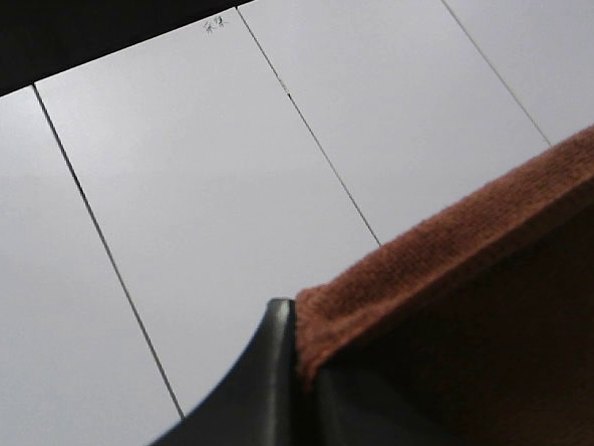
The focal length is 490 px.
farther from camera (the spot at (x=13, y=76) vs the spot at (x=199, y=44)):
the spot at (x=13, y=76)
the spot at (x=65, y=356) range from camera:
74 cm
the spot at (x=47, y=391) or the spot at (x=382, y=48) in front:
the spot at (x=47, y=391)
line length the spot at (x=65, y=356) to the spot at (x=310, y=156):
50 cm
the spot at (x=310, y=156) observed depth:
87 cm
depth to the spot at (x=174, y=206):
82 cm
